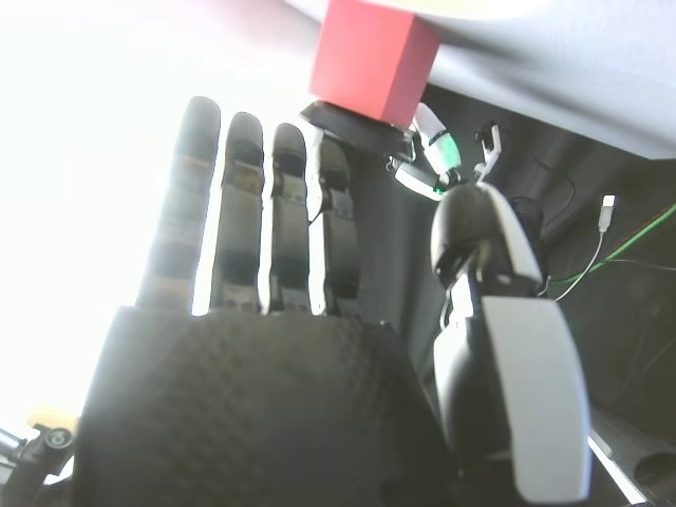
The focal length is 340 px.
> Can you tell if the surface at (x=393, y=37) is more than 74cm away from the camera? Reply YES or NO.
NO.
> What's the depth to the surface at (x=363, y=81)? Report lengths in centimeters. Tell me briefly.
It's roughly 32.8cm from the lens.
> Estimate the real-world distance between the surface at (x=376, y=90) and the surface at (x=386, y=118). Report lengths in centimeters. Tell me briefly.
Estimated: 2.8cm.
> Taking depth into account, what's the distance between the surface at (x=393, y=37) and the surface at (x=355, y=124)? Report lengths in centimeters. Tell me briefly.
~8.3cm
> what depth is the surface at (x=355, y=124) at
Report lengths in centimeters. Tell me briefly.
34.1cm from the camera.
> please estimate depth for the surface at (x=38, y=454)
Report lengths in centimeters. Tell me briefly.
It's 28.0cm away.
